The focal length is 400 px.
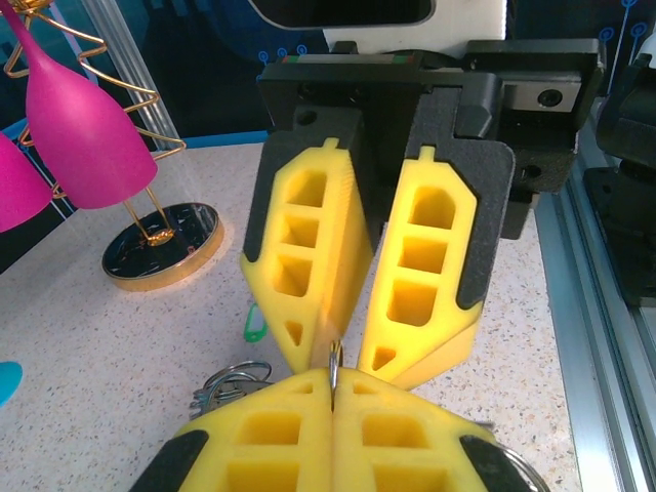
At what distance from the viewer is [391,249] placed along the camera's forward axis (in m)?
0.10

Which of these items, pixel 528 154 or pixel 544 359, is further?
pixel 544 359

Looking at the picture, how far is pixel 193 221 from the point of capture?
525 mm

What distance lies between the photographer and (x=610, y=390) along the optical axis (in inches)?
10.95

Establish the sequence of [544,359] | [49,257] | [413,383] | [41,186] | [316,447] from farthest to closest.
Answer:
[49,257]
[41,186]
[544,359]
[413,383]
[316,447]

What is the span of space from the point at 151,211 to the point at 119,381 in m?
0.31

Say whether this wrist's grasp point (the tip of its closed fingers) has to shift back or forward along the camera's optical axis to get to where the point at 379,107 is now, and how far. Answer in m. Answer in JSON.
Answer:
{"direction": "forward", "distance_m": 0.023}

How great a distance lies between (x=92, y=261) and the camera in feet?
1.78

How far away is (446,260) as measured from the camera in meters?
0.09

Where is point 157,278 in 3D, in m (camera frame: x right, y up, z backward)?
(-0.197, -0.038, -0.458)

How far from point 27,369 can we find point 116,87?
0.55 meters

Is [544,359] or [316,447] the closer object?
[316,447]

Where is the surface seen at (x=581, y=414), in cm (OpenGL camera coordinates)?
(17.3, -11.5, -26.9)

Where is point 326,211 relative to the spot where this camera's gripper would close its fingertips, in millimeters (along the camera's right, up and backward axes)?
(-2, 43, -13)

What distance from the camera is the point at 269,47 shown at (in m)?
0.68

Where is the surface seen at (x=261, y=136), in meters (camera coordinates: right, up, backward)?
(-0.127, 0.208, -0.765)

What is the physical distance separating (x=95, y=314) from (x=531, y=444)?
1.473 ft

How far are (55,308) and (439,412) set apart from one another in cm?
54.1

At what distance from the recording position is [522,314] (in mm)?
335

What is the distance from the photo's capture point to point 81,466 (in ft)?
1.03

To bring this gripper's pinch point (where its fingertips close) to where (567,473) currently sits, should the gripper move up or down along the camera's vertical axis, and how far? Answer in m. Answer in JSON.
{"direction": "down", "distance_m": 0.105}

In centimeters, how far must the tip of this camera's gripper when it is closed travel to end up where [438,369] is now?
2.7

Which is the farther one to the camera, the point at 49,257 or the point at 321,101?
the point at 49,257

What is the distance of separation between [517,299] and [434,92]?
292 millimetres

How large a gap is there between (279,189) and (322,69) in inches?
1.54

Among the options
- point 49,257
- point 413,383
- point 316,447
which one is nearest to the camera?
point 316,447

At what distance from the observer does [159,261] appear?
0.47 m
